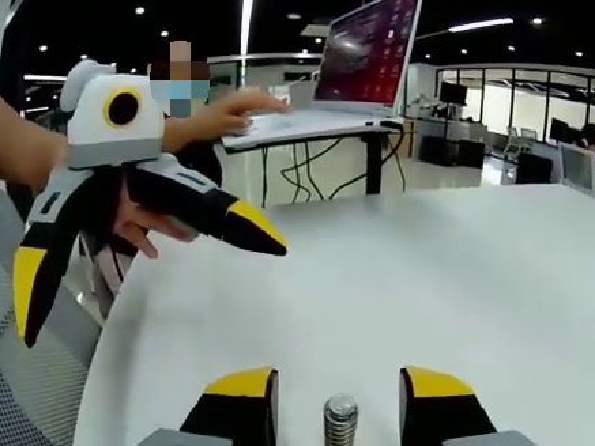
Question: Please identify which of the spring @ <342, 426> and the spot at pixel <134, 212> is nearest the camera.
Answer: the spring @ <342, 426>

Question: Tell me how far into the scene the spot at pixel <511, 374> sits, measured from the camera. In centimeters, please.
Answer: 14.8 centimeters

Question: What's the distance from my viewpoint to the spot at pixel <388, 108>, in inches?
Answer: 15.3 inches

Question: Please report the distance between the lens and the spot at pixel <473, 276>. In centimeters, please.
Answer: 27.4 centimeters

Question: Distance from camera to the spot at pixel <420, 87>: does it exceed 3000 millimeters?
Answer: yes

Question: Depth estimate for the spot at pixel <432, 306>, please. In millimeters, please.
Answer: 238 millimeters

